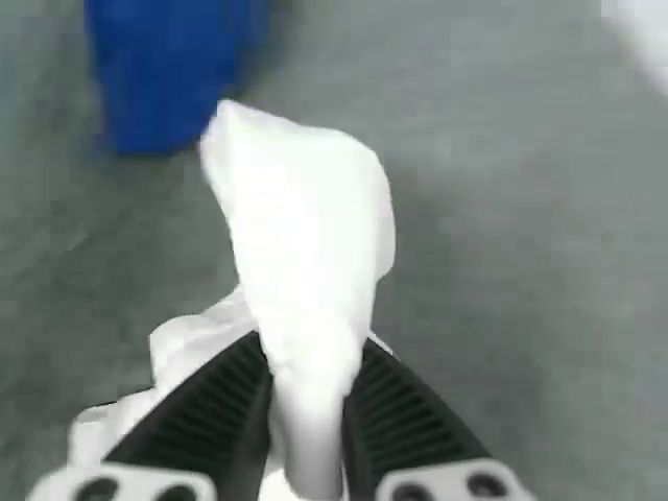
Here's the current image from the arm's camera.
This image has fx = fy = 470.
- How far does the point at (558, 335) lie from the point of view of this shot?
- 25.7 cm
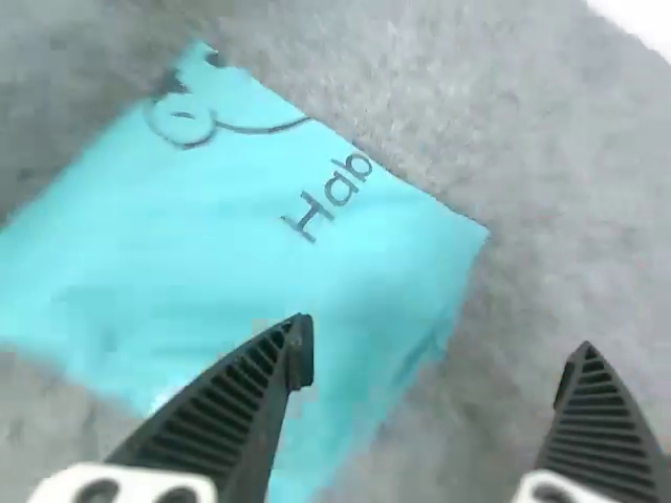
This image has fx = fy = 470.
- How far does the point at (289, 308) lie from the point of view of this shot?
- 22.3 cm
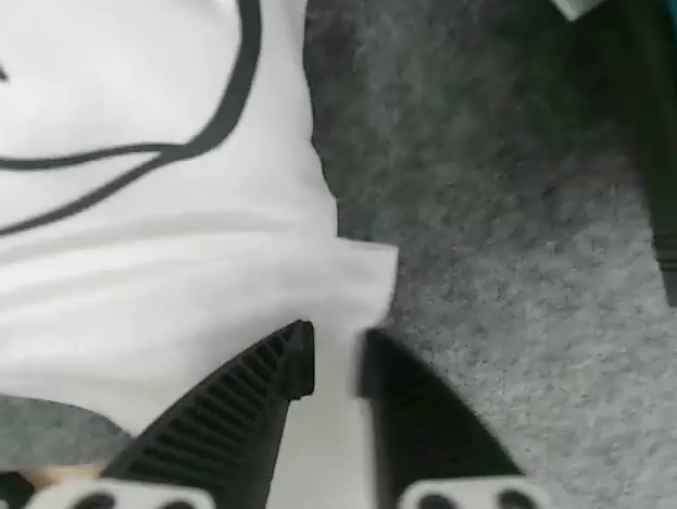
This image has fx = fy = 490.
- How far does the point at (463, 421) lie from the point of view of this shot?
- 9.2 cm
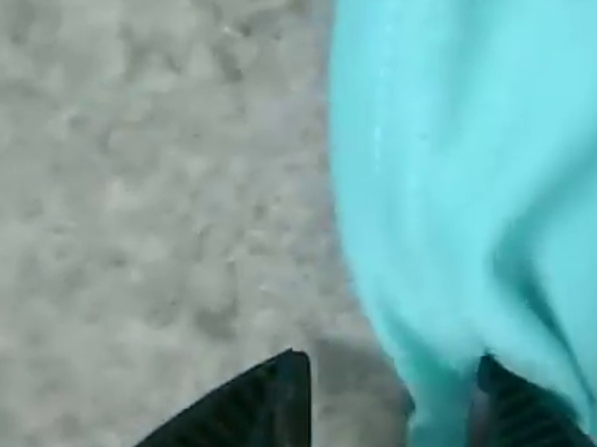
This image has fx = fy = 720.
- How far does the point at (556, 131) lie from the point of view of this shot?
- 9.6 cm
